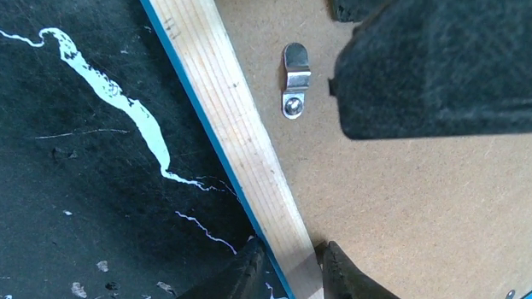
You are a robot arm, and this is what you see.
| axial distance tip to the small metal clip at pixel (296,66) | 0.02 m. |
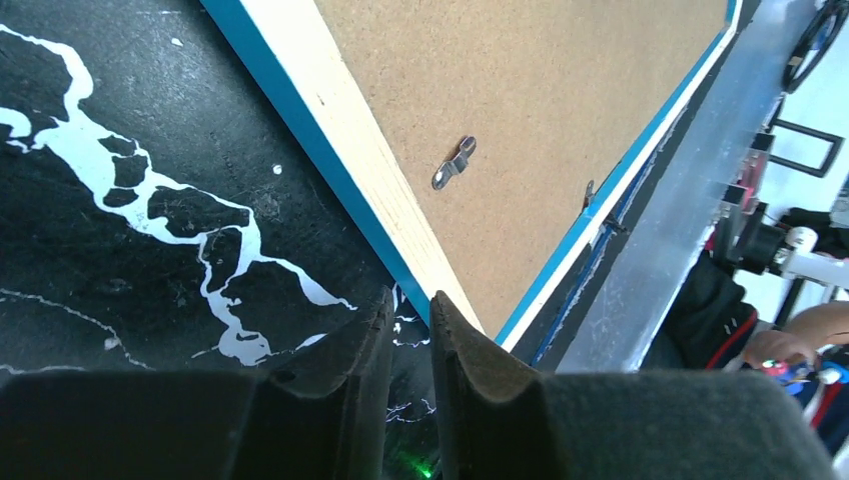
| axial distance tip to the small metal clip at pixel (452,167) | 0.04 m. |
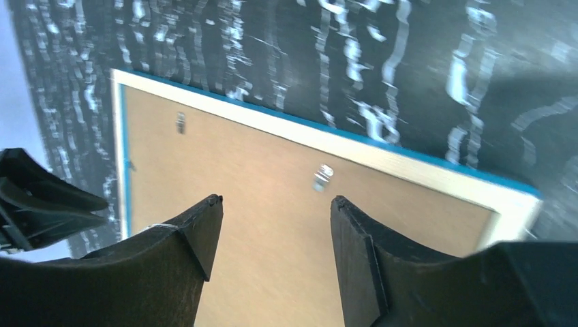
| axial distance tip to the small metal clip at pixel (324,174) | 0.07 m. |
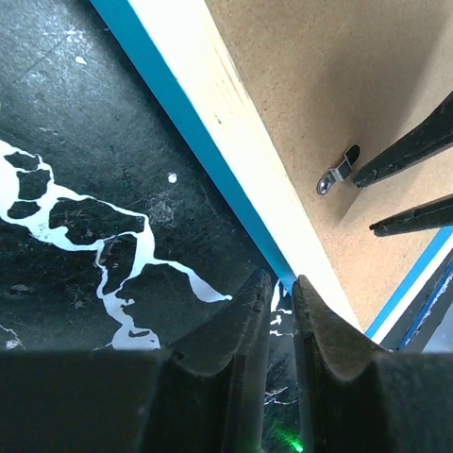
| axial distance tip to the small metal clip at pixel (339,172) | 0.03 m. |
